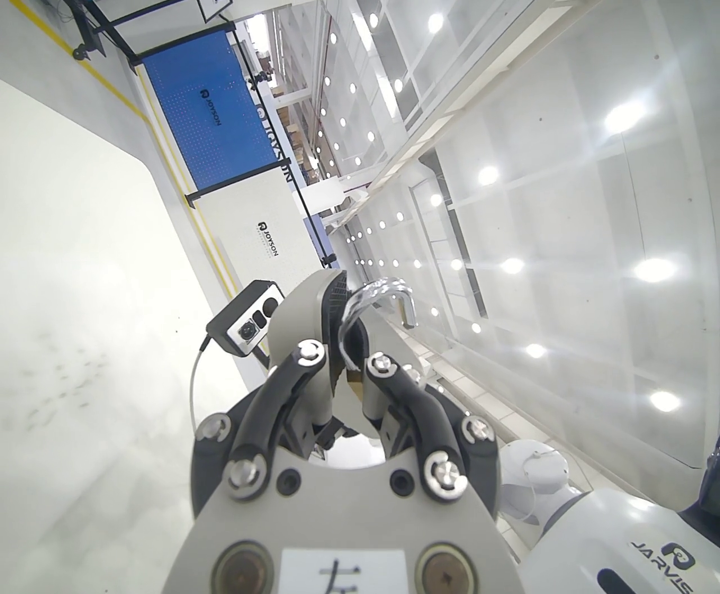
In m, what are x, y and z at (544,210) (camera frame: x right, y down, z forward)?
(5.024, -2.243, 6.713)

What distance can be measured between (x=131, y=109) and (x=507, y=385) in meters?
12.08

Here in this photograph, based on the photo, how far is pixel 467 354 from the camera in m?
10.94

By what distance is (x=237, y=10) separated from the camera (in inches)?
96.32

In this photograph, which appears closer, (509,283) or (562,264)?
(562,264)

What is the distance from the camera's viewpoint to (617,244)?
18.384 ft

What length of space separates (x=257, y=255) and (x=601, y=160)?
7.14 m

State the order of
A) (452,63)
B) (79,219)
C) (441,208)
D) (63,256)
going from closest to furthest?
(63,256), (79,219), (452,63), (441,208)

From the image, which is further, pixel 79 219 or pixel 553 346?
pixel 553 346

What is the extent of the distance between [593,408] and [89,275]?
1100.2cm

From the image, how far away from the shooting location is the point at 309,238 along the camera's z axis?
3106 mm

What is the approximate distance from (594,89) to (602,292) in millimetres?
4494

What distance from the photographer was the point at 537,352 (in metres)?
8.54

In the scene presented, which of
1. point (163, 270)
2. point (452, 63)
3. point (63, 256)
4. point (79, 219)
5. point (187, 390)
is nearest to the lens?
point (63, 256)

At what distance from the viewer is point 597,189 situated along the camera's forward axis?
552.9 cm

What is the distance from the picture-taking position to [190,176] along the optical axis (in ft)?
9.21

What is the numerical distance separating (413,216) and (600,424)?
9044 millimetres

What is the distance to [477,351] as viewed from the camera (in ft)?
35.72

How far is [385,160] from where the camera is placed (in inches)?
390.90

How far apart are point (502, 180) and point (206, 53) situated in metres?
7.50

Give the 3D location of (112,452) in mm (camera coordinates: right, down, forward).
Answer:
(-225, 148, 237)

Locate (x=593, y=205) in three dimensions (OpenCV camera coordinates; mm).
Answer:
(5495, -2069, 5707)

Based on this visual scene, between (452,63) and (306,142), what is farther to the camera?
(306,142)
